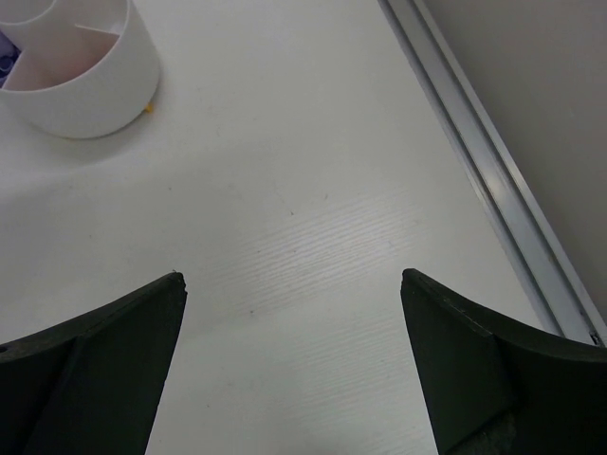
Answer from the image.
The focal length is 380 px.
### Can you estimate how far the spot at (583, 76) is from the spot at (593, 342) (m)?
0.236 m.

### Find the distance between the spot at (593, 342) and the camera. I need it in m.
0.338 m.

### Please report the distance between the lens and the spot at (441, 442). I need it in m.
0.107 m.

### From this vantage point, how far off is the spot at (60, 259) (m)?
0.352 m.

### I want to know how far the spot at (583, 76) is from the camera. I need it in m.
0.312 m.

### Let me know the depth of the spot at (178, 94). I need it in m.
0.403 m.

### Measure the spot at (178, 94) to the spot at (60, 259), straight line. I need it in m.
0.206 m.

